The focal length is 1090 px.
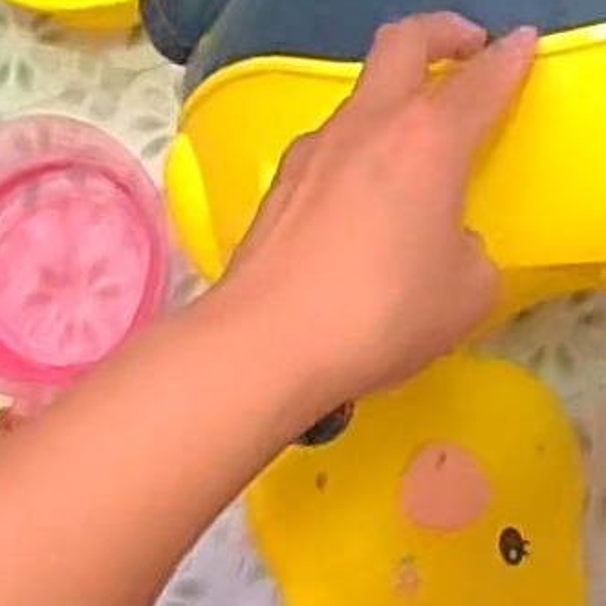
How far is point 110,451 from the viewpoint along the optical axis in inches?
9.44

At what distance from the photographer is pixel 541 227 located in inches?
15.57

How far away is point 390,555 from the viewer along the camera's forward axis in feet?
1.933

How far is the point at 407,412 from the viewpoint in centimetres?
60.2

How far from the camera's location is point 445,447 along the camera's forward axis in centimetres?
61.8

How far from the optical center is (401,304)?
276mm

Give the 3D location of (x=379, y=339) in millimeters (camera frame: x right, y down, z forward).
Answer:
(19, 9, 273)

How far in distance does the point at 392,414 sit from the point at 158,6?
9.80 inches

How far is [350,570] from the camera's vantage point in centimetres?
57.3

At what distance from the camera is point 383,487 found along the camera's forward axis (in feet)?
1.947

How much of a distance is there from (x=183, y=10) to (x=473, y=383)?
262mm

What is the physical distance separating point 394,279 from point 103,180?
488 mm

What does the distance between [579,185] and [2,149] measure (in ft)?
1.560

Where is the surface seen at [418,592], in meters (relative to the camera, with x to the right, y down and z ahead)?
(0.063, 0.158, 0.593)

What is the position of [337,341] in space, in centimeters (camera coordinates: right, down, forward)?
(0.8, 0.9, 26.5)

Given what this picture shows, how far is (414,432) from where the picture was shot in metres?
0.606
